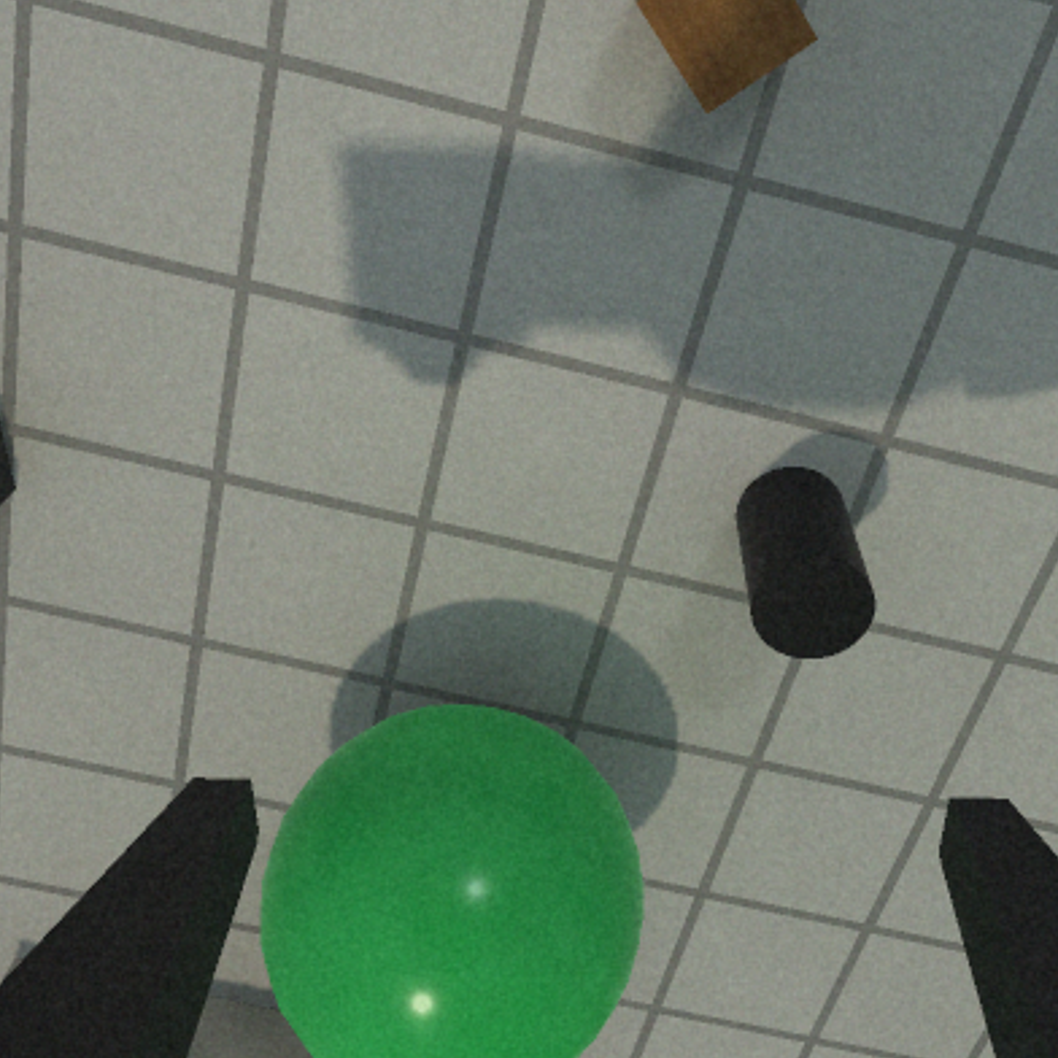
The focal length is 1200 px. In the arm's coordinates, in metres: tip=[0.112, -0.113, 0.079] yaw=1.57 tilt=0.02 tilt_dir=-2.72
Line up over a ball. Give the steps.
Ball: at (452, 908)
Spot straight below the gripper: (610, 472)
Error right in the image ≈ -0.021 m
Error up in the image ≈ -0.045 m
Image right, in the arm's axes = (cos(yaw), sin(yaw)) = (cos(1.57), sin(1.57)) = (0.001, 1.000)
Image up, in the arm's axes = (-sin(yaw), cos(yaw)) = (-1.000, 0.001)
Move = error right × image right + error up × image up = -0.021 × (0.001, 1.000) + (-0.045) × (-1.000, 0.001) = (0.045, -0.021) m
Target = tip + move = (0.112, -0.113) + (0.045, -0.021) = (0.157, -0.134) m
Distance to move = √(0.045² + (-0.021)²) = 0.050 m
Lined up to begin with (within 0.02 m)? 0.050 ≥ 0.02, so no
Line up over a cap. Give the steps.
Cap: at (802, 565)
Spot straight below the gripper: (610, 472)
Error right in the image ≈ 0.031 m
Error up in the image ≈ 0.000 m
Image right, in the arm's axes = (cos(yaw), sin(yaw)) = (cos(1.57), sin(1.57)) = (0.001, 1.000)
Image up, in the arm's axes = (-sin(yaw), cos(yaw)) = (-1.000, 0.001)
Move = error right × image right + error up × image up = 0.031 × (0.001, 1.000) + 0.000 × (-1.000, 0.001) = (0.000, 0.031) m
Target = tip + move = (0.112, -0.113) + (0.000, 0.031) = (0.112, -0.082) m
Distance to move = √(0.000² + 0.031²) = 0.031 m
Lined up to begin with (within 0.02 m)? 0.031 ≥ 0.02, so no
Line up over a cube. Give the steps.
Cube: at (724, 14)
Spot straight below the gripper: (610, 472)
Error right in the image ≈ 0.014 m
Error up in the image ≈ 0.079 m
Image right, in the arm's axes = (cos(yaw), sin(yaw)) = (cos(1.57), sin(1.57)) = (0.001, 1.000)
Image up, in the arm's axes = (-sin(yaw), cos(yaw)) = (-1.000, 0.001)
Move = error right × image right + error up × image up = 0.014 × (0.001, 1.000) + 0.079 × (-1.000, 0.001) = (-0.079, 0.014) m
Target = tip + move = (0.112, -0.113) + (-0.079, 0.014) = (0.033, -0.099) m
Distance to move = √((-0.079)² + 0.014²) = 0.080 m
Lined up to begin with (within 0.02 m)? 0.080 ≥ 0.02, so no
